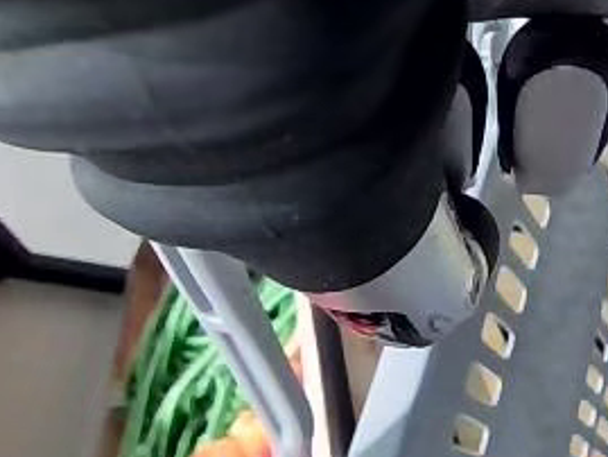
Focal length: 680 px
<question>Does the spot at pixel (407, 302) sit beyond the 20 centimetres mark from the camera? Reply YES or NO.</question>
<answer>NO</answer>
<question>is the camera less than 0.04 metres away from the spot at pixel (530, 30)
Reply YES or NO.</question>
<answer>NO</answer>
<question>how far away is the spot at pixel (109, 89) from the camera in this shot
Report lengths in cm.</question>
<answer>6.4 centimetres</answer>
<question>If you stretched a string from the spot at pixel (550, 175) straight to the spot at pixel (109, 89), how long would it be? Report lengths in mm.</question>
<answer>72 millimetres</answer>
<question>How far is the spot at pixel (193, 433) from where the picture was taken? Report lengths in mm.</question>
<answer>654 millimetres</answer>
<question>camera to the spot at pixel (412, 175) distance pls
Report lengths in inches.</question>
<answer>3.0 inches</answer>
